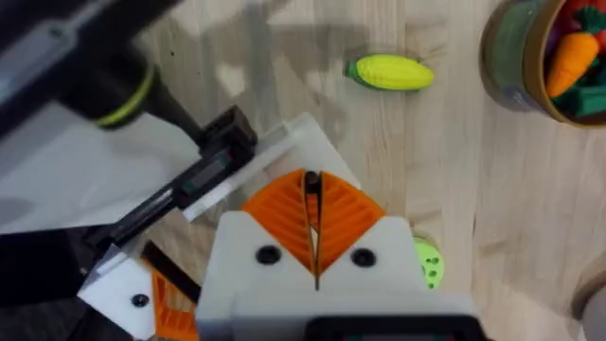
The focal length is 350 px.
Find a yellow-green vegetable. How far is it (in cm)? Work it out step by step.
Location: (382, 71)
Endpoints: (388, 54), (388, 89)
Apparent size = 89 - 54 = 35 px
Actual size ~ 3.4 cm
Depth = focal length * actual size / apparent size = 350 * 3.4 / 35 = 34.0 cm
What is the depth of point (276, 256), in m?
0.139
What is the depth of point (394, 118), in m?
0.385
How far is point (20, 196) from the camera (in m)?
0.106
